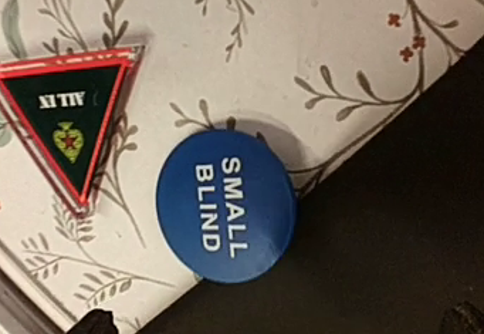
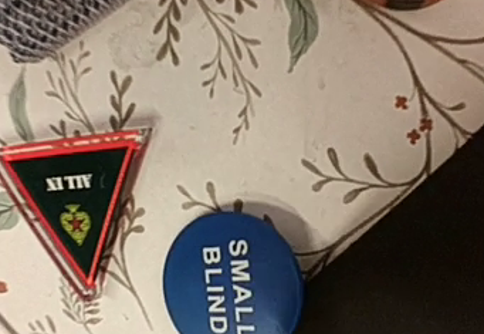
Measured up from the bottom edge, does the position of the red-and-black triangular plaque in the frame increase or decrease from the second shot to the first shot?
increase
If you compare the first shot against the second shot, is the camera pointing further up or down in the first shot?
down
